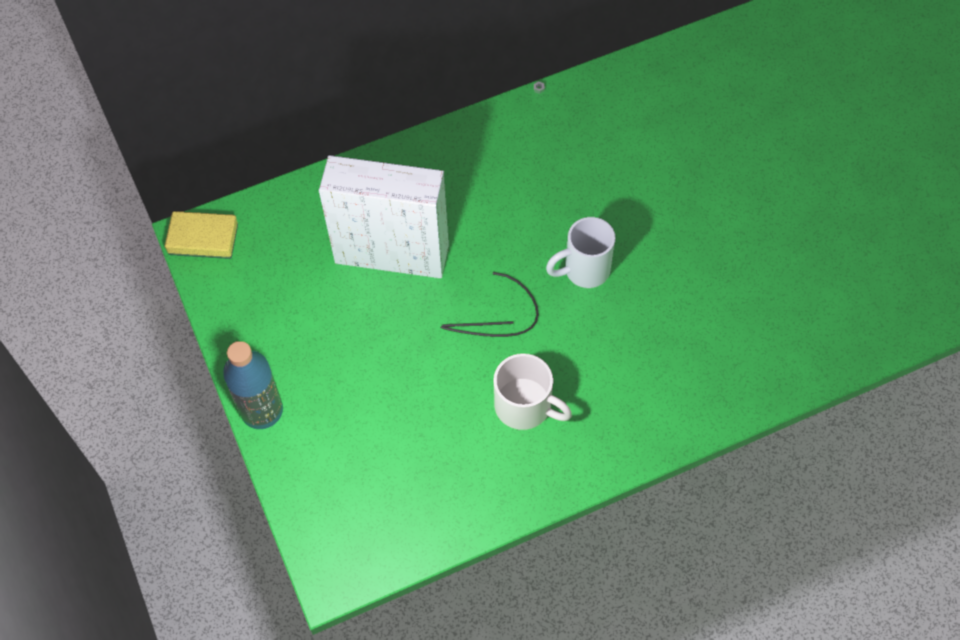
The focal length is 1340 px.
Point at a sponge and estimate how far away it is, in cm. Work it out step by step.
Pixel: (201, 235)
Edge pixels: (168, 233), (235, 237)
Span in pixels = sqrt((235 - 168)^2 + (237 - 233)^2) = 67 px
Real span ≈ 10.2 cm
Depth = focal length * real span / span in pixels = 1340 * 10.2 / 67 = 204.0 cm
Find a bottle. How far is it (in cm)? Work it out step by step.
Pixel: (252, 387)
Edge pixels: (231, 394), (272, 376)
Span in pixels = sqrt((272 - 231)^2 + (394 - 376)^2) = 45 px
Real span ≈ 6.0 cm
Depth = focal length * real span / span in pixels = 1340 * 6.0 / 45 = 178.7 cm
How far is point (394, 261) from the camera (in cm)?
198.4
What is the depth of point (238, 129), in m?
2.520
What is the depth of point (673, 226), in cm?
204.2
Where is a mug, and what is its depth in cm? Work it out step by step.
Pixel: (588, 243)
Edge pixels: (573, 282), (597, 218)
Span in pixels = sqrt((597 - 573)^2 + (282 - 218)^2) = 68 px
Real span ≈ 10.1 cm
Depth = focal length * real span / span in pixels = 1340 * 10.1 / 68 = 199.0 cm
